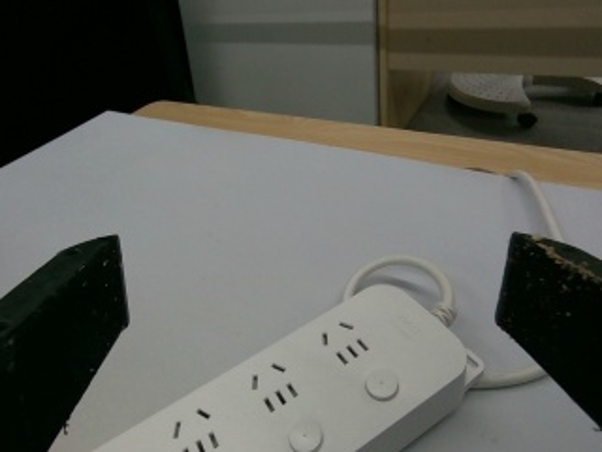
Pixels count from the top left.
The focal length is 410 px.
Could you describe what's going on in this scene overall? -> A white power strip with its cable looped behind it lies on a pale sheet covering a wooden table. Two dark gripper fingers reach in from the left and right sides. In the background there are a grey panel, some wood-toned furniture and part of a wheeled base on the floor.
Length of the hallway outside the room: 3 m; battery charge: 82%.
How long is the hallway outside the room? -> 3 m
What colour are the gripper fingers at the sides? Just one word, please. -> Black
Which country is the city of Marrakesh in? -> Marrakesh is in Morocco.
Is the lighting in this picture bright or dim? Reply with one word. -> Dim
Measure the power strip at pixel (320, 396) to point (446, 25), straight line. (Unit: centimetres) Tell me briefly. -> Approximately 136.9 centimeters.
